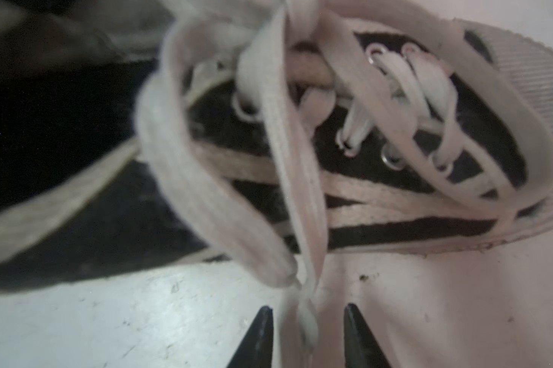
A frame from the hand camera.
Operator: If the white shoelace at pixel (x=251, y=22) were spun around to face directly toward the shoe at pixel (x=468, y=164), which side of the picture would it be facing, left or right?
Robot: right
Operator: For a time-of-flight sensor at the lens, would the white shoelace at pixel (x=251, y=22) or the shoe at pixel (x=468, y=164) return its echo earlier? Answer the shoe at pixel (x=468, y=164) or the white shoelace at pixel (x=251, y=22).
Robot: the white shoelace
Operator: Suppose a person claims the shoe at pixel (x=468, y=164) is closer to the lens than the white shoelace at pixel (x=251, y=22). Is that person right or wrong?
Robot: wrong
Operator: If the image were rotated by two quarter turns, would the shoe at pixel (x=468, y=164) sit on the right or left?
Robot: left
